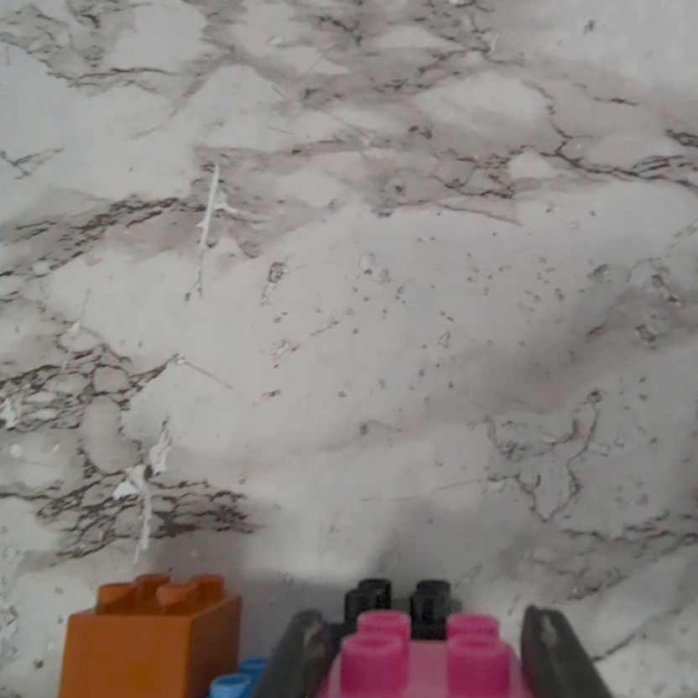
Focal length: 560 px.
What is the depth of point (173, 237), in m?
0.19
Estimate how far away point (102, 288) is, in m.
0.19
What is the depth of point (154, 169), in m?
0.20
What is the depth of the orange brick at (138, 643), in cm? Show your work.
Physical size ≈ 4.1 cm
Opposite edges: (67, 641), (238, 646)
Size in pixels = √((238 − 67)² + (646 − 641)²) = 171 px
Distance from the camera = focal length × physical size ÷ size in pixels = 560 × 4.1 ÷ 171 = 13.4 cm
